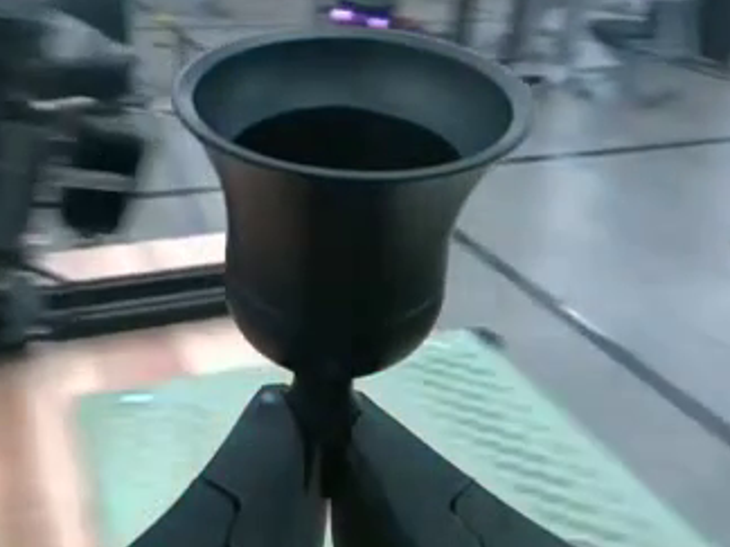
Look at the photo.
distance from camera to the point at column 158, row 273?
Roughly 735 millimeters.
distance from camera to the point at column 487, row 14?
Roughly 5487 millimeters.
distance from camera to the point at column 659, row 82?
Roughly 5719 millimeters.
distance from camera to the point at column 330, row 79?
Roughly 100 millimeters.
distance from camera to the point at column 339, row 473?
Roughly 85 millimeters.
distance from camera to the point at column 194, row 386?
Roughly 604 millimeters.
